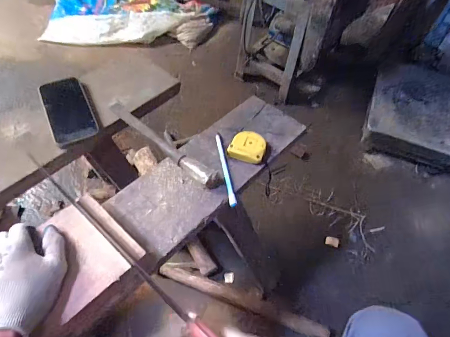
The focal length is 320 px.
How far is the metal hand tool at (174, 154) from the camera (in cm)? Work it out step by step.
Edge pixels: (109, 107), (220, 185)
Actual size parallel to the image plane: about 23.3 cm
Size in pixels = sqrt((220 - 109)^2 + (185 - 107)^2) = 136 px
Depth = focal length * actual size / size in pixels = 320 * 23.3 / 136 = 54.8 cm
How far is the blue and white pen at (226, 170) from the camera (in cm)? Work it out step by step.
Edge pixels: (218, 133), (233, 206)
Actual size parallel to the image plane: about 12.5 cm
Size in pixels = sqrt((233 - 218)^2 + (206 - 133)^2) = 75 px
Depth = focal length * actual size / size in pixels = 320 * 12.5 / 75 = 53.3 cm
